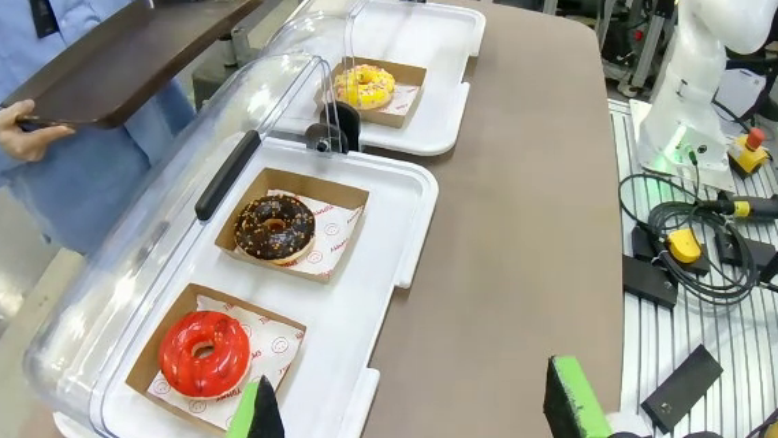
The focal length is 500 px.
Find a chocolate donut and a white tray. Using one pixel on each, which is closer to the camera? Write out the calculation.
Chocolate donut: pixel (275, 230), depth ≈ 54.2 cm
White tray: pixel (330, 385), depth ≈ 45.6 cm
Compare the depths: 45.6 < 54.2
Closer to the camera: white tray
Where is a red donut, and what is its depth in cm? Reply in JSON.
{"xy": [205, 349], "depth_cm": 45.6}
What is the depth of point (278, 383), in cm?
44.9
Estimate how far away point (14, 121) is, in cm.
43.3
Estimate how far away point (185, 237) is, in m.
0.34
